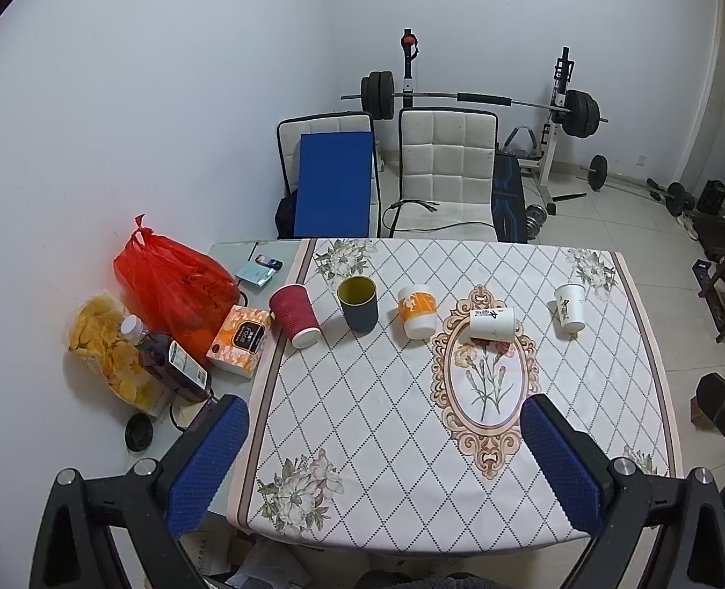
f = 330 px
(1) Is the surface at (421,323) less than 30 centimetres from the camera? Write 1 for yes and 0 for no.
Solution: 0
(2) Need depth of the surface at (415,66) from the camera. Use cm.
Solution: 177.2 centimetres
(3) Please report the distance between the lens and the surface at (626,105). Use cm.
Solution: 157.7 centimetres
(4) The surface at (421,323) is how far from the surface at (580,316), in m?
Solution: 0.339 metres
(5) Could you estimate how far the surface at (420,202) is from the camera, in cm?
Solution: 139.2 centimetres
